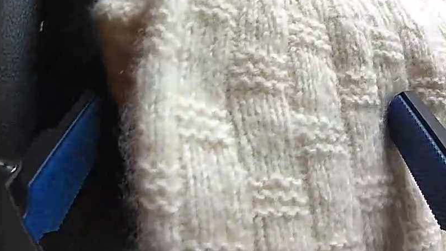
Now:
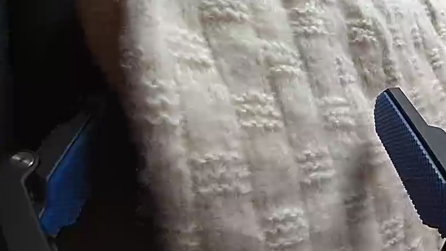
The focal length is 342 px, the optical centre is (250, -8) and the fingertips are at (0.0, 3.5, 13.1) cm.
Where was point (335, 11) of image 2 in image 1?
[398, 71]
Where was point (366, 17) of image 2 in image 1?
[439, 74]
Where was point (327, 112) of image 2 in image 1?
[369, 193]
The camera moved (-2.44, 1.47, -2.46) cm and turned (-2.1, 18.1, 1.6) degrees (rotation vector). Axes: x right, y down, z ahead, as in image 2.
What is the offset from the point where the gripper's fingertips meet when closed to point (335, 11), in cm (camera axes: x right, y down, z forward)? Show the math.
Match in image 1: (398, 71)
Lens distortion: too large to triangulate
Estimated depth: about 16.3 cm
Right of the camera = (x - centre x) * depth / focal length = (335 - 250) * 16.3 / 342 = 4.1 cm
Down from the camera = (y - centre y) * depth / focal length = (11 - (-8)) * 16.3 / 342 = 0.9 cm
From the fingertips = (right, down, depth) - fingertips = (4.1, 0.9, 16.3) - (0.0, 3.5, 13.1) = (4.1, -2.6, 3.2) cm
If I closed now, would that point be between the fingertips? no
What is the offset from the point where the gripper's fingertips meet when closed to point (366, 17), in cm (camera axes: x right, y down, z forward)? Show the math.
Match in image 1: (439, 74)
Lens distortion: too large to triangulate
Estimated depth: about 17.3 cm
Right of the camera: about 6.2 cm
Down from the camera: about 1.3 cm
From the fingertips = (right, down, depth) - fingertips = (6.2, 1.3, 17.3) - (0.0, 3.5, 13.1) = (6.2, -2.2, 4.2) cm
If I closed now, would that point be between the fingertips? no
